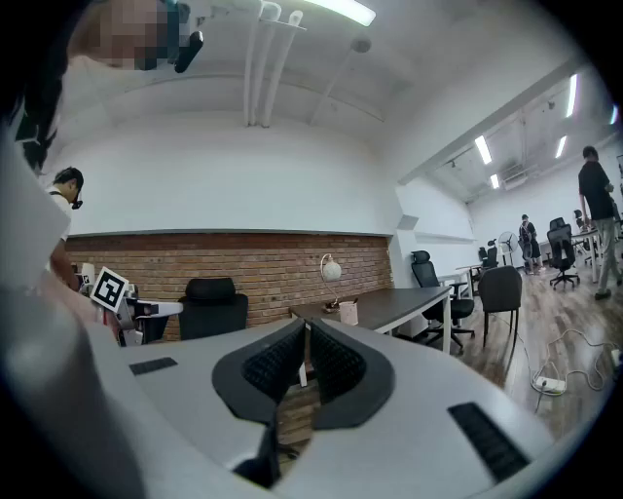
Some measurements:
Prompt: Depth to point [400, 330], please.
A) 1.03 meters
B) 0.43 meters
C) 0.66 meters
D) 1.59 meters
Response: D) 1.59 meters

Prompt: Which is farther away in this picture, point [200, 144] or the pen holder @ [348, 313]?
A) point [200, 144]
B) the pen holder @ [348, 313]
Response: A) point [200, 144]

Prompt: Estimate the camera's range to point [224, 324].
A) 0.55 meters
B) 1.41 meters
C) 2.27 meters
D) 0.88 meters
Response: D) 0.88 meters

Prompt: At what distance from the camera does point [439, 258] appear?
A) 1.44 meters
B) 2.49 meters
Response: B) 2.49 meters

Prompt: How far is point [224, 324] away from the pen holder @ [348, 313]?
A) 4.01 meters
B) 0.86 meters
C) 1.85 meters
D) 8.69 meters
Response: B) 0.86 meters

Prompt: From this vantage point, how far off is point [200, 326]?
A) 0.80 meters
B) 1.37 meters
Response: A) 0.80 meters

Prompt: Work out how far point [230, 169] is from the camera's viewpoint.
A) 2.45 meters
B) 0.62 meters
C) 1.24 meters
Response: C) 1.24 meters

